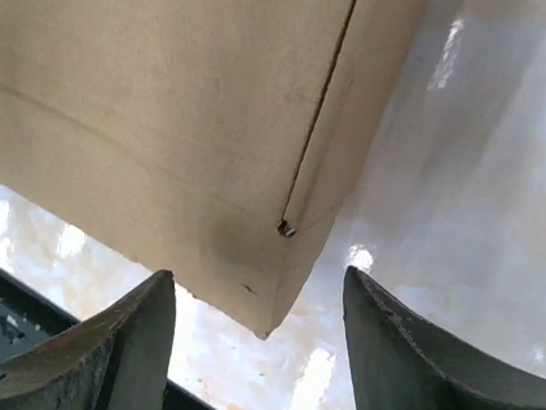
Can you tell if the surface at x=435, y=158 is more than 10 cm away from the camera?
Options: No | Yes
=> Yes
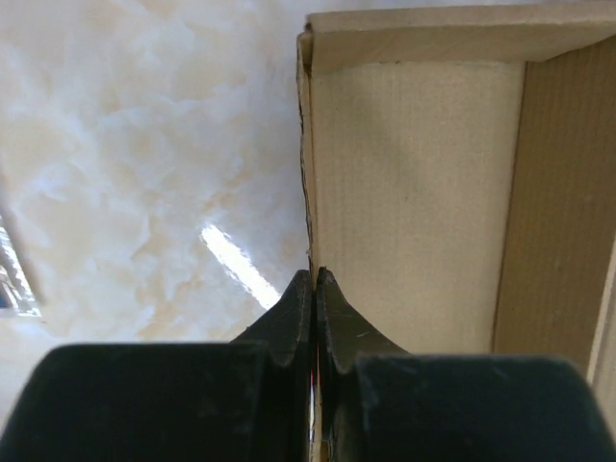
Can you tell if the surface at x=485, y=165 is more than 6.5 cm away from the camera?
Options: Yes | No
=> Yes
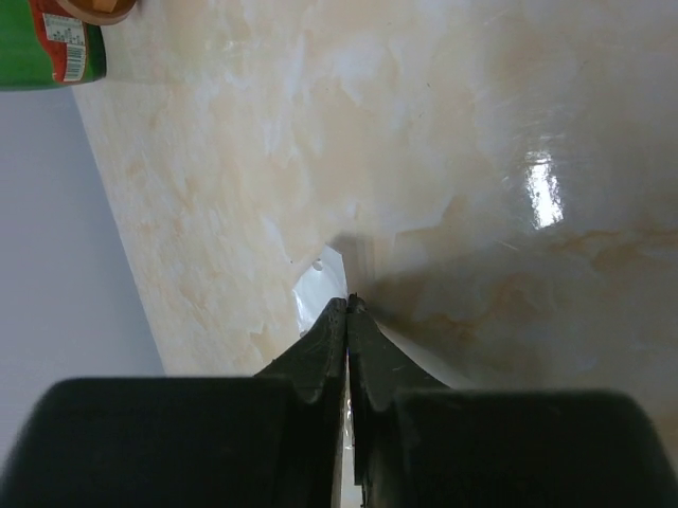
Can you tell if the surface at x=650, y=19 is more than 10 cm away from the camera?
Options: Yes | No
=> No
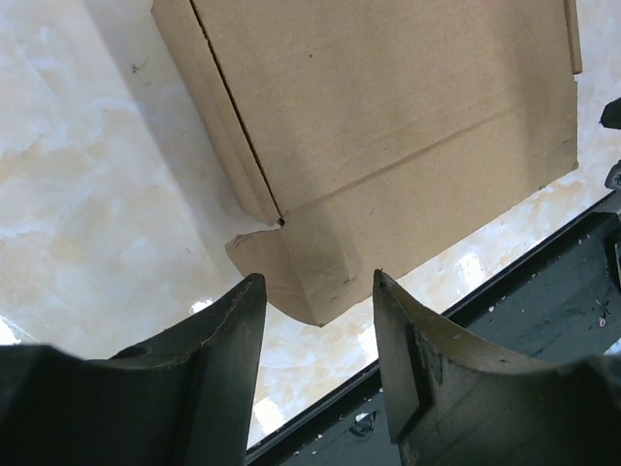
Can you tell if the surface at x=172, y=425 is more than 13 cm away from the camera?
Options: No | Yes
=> No
